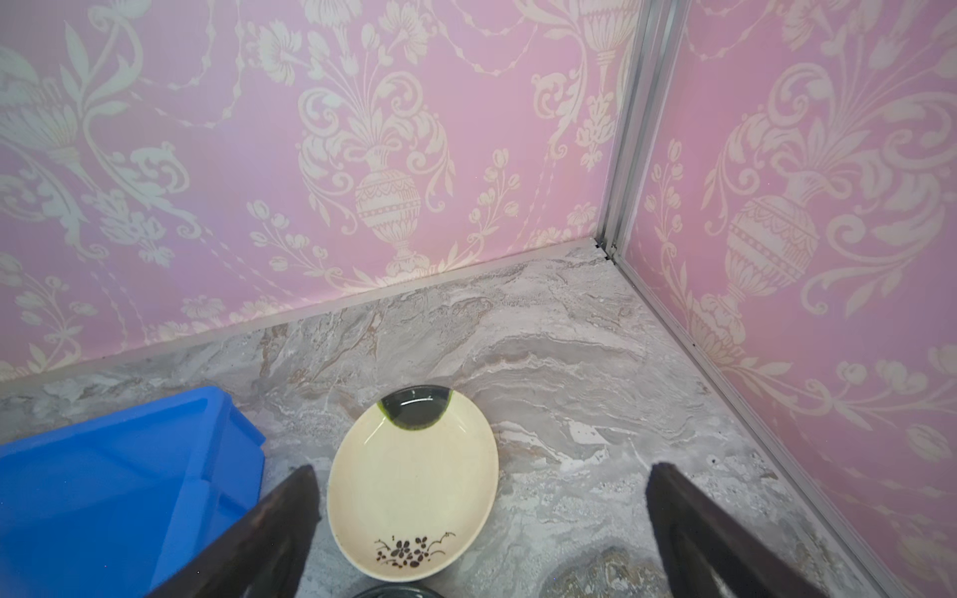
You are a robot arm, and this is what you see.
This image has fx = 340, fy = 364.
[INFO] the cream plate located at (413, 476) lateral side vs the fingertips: left
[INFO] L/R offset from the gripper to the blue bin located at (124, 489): left 33 centimeters
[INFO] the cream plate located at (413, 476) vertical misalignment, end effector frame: down 19 centimeters
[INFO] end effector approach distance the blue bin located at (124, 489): 14 centimeters
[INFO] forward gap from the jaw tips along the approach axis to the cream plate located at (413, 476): 15 centimeters
